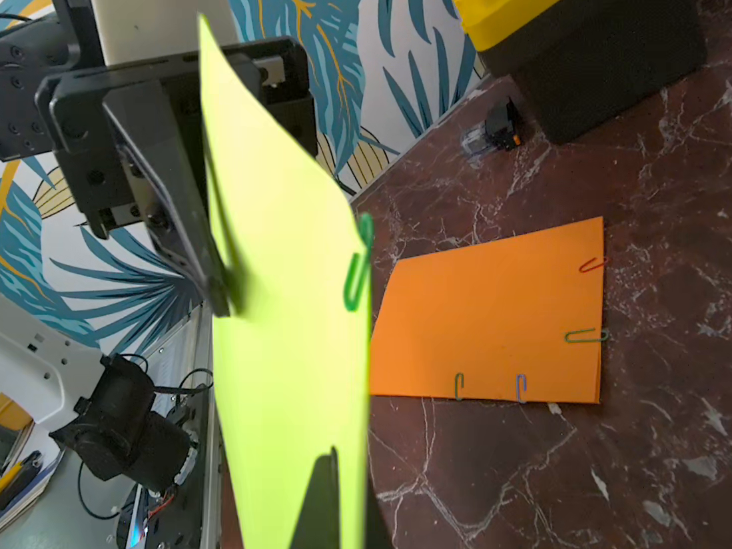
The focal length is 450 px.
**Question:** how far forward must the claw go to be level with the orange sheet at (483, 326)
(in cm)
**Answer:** Around 23.4 cm forward.

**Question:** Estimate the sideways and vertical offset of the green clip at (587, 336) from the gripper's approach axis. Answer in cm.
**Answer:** It's 17.1 cm right and 11.6 cm down.

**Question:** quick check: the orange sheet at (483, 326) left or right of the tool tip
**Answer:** Right, no doubt.

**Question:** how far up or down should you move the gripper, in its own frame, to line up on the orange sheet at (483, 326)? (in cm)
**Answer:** It's 15.0 cm down in the gripper's frame.

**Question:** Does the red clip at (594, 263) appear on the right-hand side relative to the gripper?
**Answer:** yes

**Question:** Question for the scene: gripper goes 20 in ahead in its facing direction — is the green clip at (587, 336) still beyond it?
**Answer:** no

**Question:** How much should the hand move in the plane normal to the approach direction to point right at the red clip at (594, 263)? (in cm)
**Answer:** The gripper should go 19.5 cm right and 9.2 cm down.

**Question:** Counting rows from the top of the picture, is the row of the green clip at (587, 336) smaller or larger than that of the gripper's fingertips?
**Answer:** The row number is smaller for the green clip at (587, 336).

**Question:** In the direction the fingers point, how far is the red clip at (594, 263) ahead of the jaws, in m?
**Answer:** Approx. 0.232 m.

